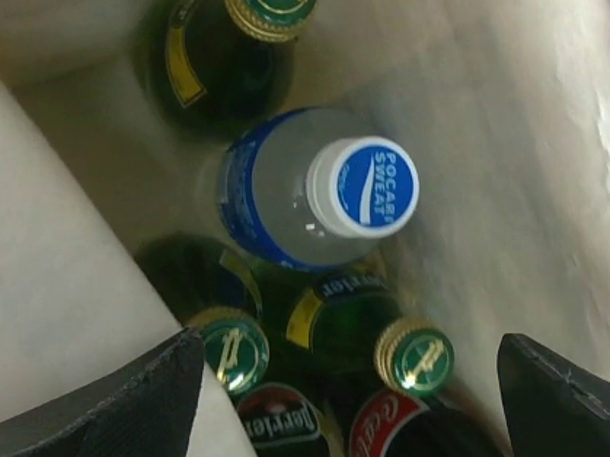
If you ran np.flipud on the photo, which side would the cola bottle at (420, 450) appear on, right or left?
right
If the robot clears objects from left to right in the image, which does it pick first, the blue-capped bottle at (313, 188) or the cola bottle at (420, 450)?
the blue-capped bottle
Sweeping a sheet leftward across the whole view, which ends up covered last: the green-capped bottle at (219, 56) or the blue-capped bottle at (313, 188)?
the green-capped bottle
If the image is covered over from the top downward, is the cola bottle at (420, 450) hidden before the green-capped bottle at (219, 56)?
no
